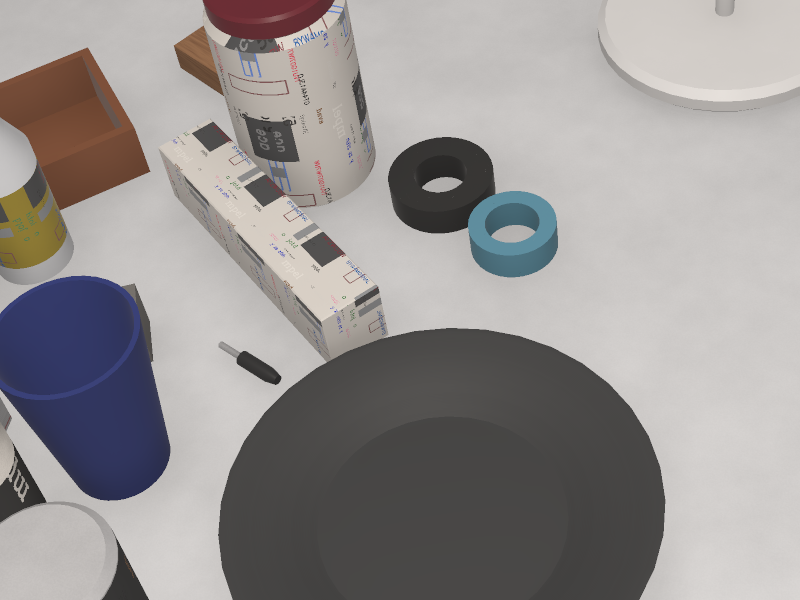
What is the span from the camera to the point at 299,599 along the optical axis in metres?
0.71

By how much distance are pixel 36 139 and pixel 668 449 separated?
1.576ft

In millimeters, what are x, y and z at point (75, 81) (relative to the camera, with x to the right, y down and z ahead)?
(-220, -148, 976)

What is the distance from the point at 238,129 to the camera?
86.4cm

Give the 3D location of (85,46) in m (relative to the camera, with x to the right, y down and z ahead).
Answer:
(-0.226, -0.182, 1.034)

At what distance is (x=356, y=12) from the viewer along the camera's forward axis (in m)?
1.02

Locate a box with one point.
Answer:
(274, 242)

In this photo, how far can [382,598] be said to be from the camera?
709mm

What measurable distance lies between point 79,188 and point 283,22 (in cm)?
21.1

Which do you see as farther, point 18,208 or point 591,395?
point 18,208

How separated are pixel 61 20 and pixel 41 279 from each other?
261 mm

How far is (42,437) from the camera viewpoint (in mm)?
727

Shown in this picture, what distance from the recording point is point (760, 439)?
0.75m

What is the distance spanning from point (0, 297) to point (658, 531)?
429mm

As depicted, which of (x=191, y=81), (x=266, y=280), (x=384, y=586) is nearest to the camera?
(x=384, y=586)

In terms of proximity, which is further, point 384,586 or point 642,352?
point 642,352

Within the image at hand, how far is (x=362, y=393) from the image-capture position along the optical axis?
0.78m

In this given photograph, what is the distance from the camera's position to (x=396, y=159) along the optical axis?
0.89 m
